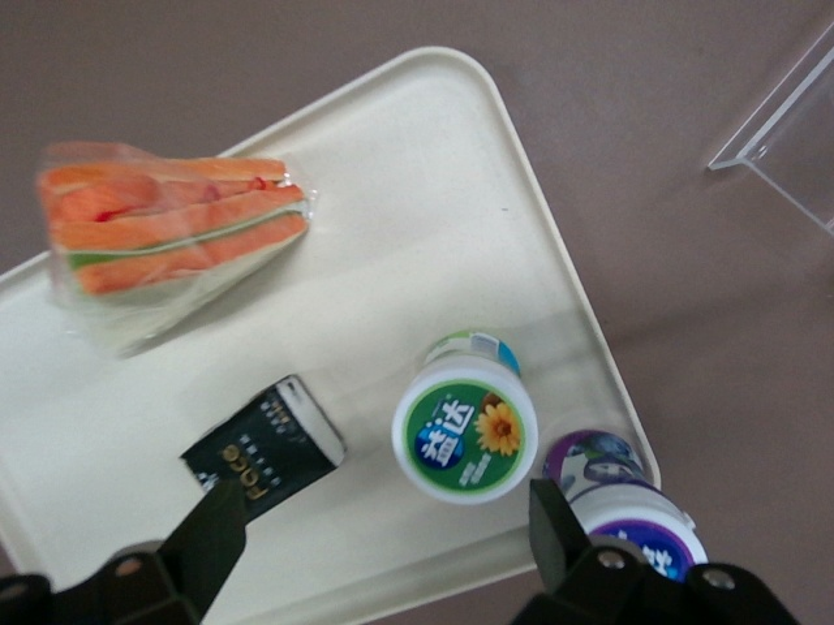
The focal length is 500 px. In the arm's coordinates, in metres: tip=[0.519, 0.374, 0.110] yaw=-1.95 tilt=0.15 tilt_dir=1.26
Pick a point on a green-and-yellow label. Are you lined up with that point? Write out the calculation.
Green-and-yellow label: at (465, 429)
Where the gripper would land: (410, 444)
Error right in the image: about 0.020 m
Error up in the image: about 0.006 m
Image right, in the arm's axes = (cos(yaw), sin(yaw)) = (cos(-1.95), sin(-1.95)) = (-0.370, -0.929)
Image up, in the arm's axes = (-sin(yaw), cos(yaw)) = (0.929, -0.370)
Move = error right * image right + error up * image up = 0.020 * (-0.370, -0.929) + 0.006 * (0.929, -0.370) = (-0.002, -0.021) m
Goal = tip + move = (0.519, 0.374) + (-0.002, -0.021) = (0.517, 0.353) m
Length of the move = sqrt((-0.002)^2 + (-0.021)^2) = 0.021 m
Lined up (within 0.02 m)? 0.021 >= 0.02, so no
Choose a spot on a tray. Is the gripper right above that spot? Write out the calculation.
Tray: at (391, 223)
Where the gripper would land: (410, 444)
Error right in the image: about -0.023 m
Error up in the image: about 0.085 m
Image right, in the arm's axes = (cos(yaw), sin(yaw)) = (cos(-1.95), sin(-1.95)) = (-0.370, -0.929)
Image up, in the arm's axes = (-sin(yaw), cos(yaw)) = (0.929, -0.370)
Move = error right * image right + error up * image up = -0.023 * (-0.370, -0.929) + 0.085 * (0.929, -0.370) = (0.087, -0.010) m
Goal = tip + move = (0.519, 0.374) + (0.087, -0.010) = (0.606, 0.364) m
Length of the move = sqrt(0.087^2 + (-0.010)^2) = 0.088 m
Lined up (within 0.02 m)? 0.088 >= 0.02, so no
